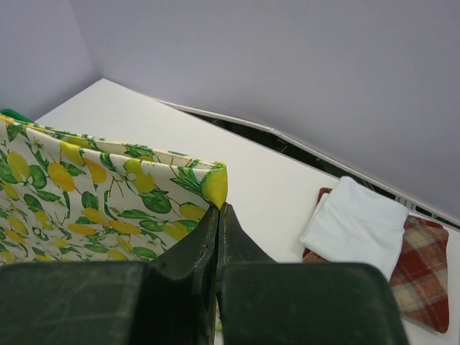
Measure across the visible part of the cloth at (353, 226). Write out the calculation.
True size ≈ 17.0 cm
Edge pixels: (319, 209), (399, 250)
Size in the image = √((399 - 319)² + (250 - 209)²) = 90 px
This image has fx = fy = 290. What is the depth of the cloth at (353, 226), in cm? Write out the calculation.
Depth = focal length × true size / size in the image = 290 × 17.0 / 90 = 54.8 cm
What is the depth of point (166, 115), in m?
0.828
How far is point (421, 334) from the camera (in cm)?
49.1
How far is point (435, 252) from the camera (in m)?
0.560
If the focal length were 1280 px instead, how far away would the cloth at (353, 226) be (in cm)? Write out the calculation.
Depth = focal length × true size / size in the image = 1280 × 17.0 / 90 = 241.8 cm
